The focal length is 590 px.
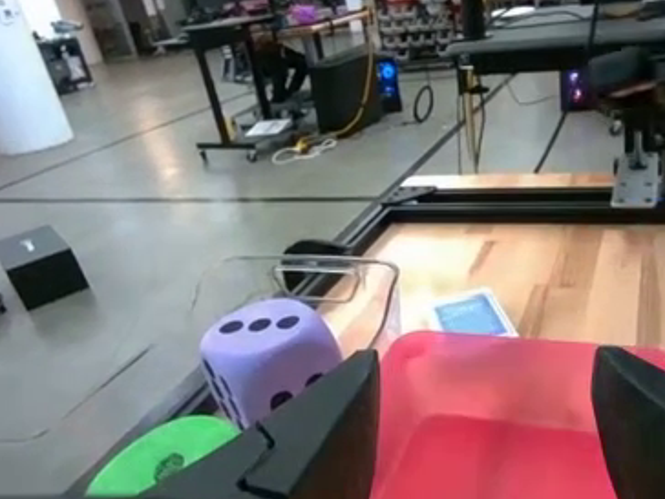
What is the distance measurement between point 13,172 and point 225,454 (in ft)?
19.725

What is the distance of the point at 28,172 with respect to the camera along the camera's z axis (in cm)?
536.1

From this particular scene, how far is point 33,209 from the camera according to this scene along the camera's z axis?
445.8cm

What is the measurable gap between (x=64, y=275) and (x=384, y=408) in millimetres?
2961

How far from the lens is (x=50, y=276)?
3030 mm

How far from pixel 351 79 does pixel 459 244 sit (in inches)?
170.52

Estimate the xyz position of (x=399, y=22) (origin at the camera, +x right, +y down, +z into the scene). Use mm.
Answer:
(608, -2014, 5292)

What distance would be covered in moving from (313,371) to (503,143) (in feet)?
11.075

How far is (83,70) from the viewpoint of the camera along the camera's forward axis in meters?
6.622

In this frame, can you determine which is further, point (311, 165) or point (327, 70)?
point (327, 70)

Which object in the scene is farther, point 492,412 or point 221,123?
point 221,123

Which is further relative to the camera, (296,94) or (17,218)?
(296,94)

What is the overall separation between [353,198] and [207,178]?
1.345 m

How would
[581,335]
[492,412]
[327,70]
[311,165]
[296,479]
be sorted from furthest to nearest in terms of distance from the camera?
[327,70] > [311,165] > [581,335] > [492,412] > [296,479]

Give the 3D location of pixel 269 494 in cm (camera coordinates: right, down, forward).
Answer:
(-0.6, 2.4, 5.9)

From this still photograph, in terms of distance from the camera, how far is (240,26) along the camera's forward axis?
4.333 m

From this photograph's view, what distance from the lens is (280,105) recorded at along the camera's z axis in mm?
5311

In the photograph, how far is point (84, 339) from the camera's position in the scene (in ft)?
8.610

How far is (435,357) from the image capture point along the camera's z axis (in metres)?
0.409

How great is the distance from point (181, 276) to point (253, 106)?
2.876 m

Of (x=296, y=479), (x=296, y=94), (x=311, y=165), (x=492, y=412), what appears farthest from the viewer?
(x=296, y=94)

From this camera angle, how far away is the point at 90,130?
6.054 metres

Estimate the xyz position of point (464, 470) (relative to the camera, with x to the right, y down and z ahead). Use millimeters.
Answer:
(86, 144, 371)
